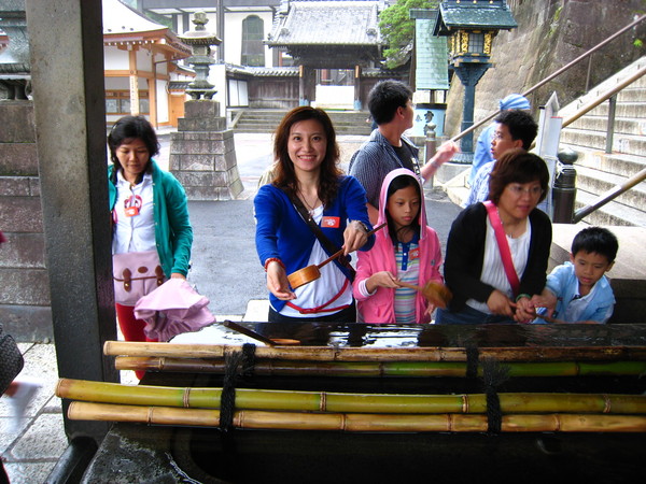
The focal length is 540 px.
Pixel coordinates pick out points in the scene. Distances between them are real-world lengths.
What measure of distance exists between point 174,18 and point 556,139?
3486 centimetres

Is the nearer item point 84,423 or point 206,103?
point 84,423

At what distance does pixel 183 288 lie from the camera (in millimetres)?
2553

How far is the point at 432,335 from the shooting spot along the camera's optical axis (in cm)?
200

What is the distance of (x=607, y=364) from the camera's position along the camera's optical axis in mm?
1796

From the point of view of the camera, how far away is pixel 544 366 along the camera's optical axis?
1775mm

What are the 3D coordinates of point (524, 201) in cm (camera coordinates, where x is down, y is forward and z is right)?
(-18, 237, 89)

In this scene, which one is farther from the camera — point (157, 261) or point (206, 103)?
point (206, 103)

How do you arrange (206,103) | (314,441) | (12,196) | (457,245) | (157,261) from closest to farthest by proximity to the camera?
(314,441) < (457,245) < (157,261) < (12,196) < (206,103)

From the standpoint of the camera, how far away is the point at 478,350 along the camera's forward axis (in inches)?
69.2

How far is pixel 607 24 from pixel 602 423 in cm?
1540

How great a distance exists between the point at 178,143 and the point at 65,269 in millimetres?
8500

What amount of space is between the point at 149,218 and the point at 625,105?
8597 mm

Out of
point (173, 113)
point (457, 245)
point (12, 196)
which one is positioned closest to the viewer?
point (457, 245)

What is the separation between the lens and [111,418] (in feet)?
4.98

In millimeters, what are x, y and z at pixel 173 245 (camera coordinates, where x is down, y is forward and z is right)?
(22, 3102, -862)

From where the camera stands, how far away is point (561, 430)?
1492 mm

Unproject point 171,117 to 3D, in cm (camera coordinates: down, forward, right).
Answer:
(-619, 2669, -753)

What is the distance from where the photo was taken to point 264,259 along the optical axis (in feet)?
7.29

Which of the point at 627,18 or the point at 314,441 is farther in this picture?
the point at 627,18

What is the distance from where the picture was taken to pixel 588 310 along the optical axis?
8.93 ft

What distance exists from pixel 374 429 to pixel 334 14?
30.2 metres

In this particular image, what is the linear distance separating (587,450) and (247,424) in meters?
0.98
